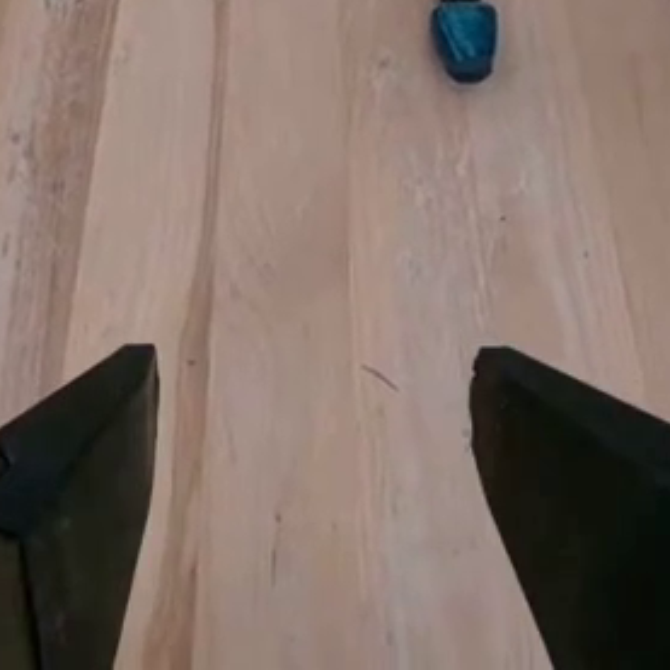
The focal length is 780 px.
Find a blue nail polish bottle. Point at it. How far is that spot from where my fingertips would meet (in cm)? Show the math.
Where the fingertips would meet: pixel (309, 371), depth ≈ 10.9 cm
Blue nail polish bottle: pixel (465, 27), depth ≈ 30.2 cm
Ahead = object depth - fingertip depth = 30.2 - 10.9 = 19.3 cm
Right of the fingertips ≈ 7.9 cm
Down from the fingertips ≈ -10.0 cm
Distance = √(ahead² + right² + down²) = √(19.3² + 7.9² + (-10.0)²) = 23.1 cm
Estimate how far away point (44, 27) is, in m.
0.33
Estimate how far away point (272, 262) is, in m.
0.27
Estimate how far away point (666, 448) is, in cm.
7.2
